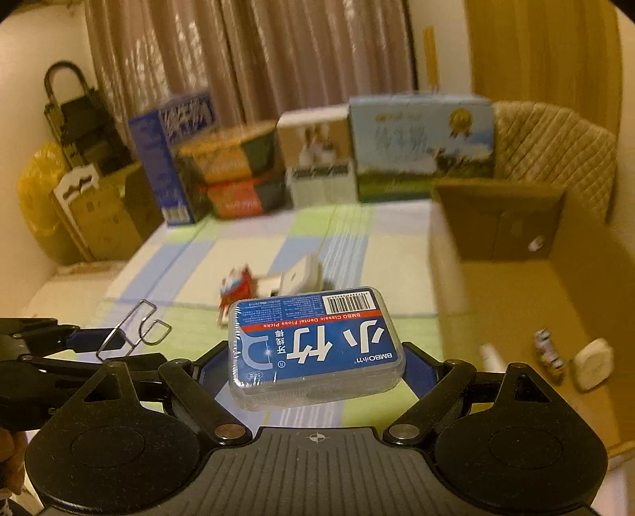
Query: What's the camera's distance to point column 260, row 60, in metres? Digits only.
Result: 1.162
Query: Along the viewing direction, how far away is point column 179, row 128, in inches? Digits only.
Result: 20.8
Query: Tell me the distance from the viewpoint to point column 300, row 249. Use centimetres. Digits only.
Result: 49.3
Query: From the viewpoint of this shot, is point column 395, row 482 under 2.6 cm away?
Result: Nope
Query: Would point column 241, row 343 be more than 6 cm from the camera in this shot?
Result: Yep
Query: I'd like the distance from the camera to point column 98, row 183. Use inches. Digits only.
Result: 45.0
